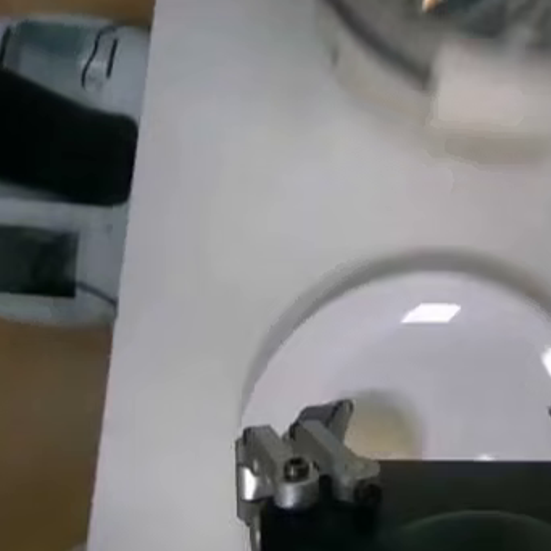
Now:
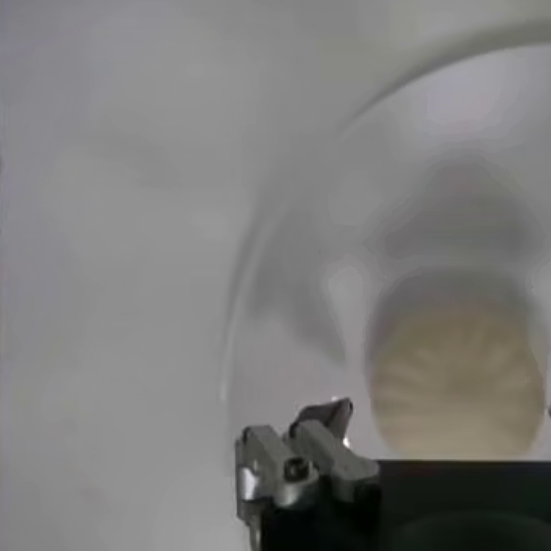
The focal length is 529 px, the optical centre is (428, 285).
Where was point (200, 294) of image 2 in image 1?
[221, 396]
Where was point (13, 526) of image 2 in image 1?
[93, 528]
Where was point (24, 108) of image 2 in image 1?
[133, 283]
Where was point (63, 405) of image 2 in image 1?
[132, 457]
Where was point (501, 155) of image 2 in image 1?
[400, 330]
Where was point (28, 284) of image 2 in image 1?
[121, 384]
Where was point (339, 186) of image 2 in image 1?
[306, 343]
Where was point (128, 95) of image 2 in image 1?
[192, 280]
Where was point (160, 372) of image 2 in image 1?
[192, 441]
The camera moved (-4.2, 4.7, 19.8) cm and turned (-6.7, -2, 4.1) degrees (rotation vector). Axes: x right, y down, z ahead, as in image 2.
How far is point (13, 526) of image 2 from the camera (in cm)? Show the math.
Same point in image 1: (93, 528)
Lens distortion: small
Without the rotation = (93, 528) rotated by (6.7, 2, -4.1) degrees = (148, 473)
Shift in x = 148 - 13 = 135 px
Pixels from centre = 148 - 428 = -280 px
Depth = (focal length × move right - pixels from centre × move ahead) / shift = (529 × (-4.2) - (-280) × 19.8) / 135 = (-2221.8 - (-5544)) / 135 = 3322.2 / 135 = 24.6 cm
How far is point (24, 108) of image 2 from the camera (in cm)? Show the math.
Same point in image 1: (133, 283)
Lens distortion: small
Without the rotation = (133, 283) rotated by (6.7, 2, -4.1) degrees = (154, 242)
Shift in y = 242 - 108 = 134 px
Pixels from centre = 242 - 285 = -43 px
Depth = (focal length × move down - pixels from centre × move ahead) / shift = (529 × 4.7 - (-43) × 19.8) / 134 = (2486.3 - (-851.4)) / 134 = 3337.7 / 134 = 24.9 cm
